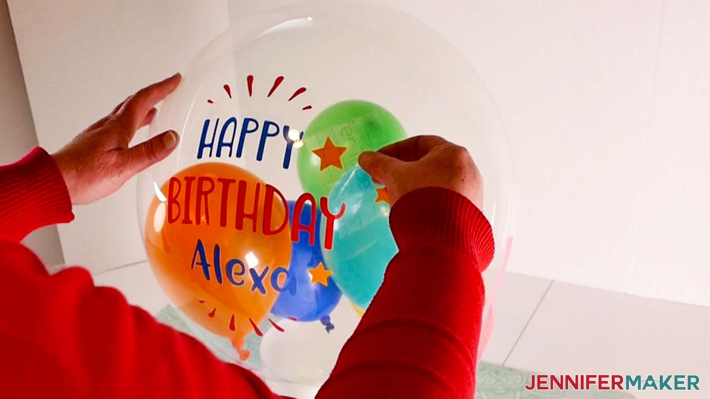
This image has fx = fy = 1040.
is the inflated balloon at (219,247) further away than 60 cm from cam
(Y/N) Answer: Y
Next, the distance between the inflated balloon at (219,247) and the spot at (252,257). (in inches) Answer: about 1.4 in
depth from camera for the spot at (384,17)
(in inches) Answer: about 43.3 in
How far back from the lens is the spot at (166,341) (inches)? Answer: about 28.6 in
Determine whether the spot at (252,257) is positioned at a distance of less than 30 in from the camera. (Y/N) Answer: N
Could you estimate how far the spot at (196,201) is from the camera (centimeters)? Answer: about 104.7 cm
